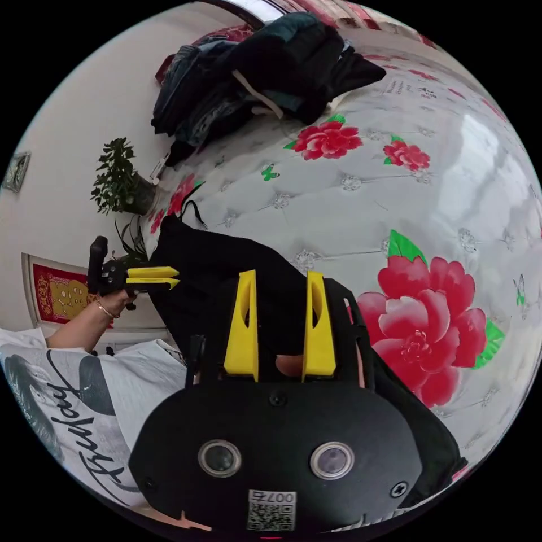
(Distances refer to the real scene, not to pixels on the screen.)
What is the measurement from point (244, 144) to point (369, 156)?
337 mm

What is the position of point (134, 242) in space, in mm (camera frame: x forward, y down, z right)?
(846, -237, -971)

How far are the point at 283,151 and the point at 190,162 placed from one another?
518mm

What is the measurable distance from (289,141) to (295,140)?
0.014 metres

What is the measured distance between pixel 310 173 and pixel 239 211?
5.80 inches

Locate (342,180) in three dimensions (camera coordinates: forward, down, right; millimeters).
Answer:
(194, -139, 103)

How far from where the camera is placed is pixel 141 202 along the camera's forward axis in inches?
22.77

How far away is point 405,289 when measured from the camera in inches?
5.32

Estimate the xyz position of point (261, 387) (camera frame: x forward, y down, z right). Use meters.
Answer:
(0.047, 0.039, -0.004)

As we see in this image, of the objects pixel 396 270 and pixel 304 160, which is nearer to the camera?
pixel 396 270

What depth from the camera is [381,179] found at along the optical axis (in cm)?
16.4

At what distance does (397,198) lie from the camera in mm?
151

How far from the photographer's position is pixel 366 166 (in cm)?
17.7

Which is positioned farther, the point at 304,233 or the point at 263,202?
the point at 263,202

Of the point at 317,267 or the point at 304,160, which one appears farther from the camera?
the point at 304,160

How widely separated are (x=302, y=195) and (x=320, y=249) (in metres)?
0.097

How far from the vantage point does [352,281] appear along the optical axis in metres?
0.168

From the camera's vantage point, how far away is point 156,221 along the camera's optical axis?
57.5cm

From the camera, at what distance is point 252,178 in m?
0.292

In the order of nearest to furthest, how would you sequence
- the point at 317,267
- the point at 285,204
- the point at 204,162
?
the point at 317,267, the point at 285,204, the point at 204,162

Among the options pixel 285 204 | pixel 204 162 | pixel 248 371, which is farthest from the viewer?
pixel 204 162

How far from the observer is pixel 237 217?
0.935 feet

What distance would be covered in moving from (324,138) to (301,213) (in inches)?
7.04
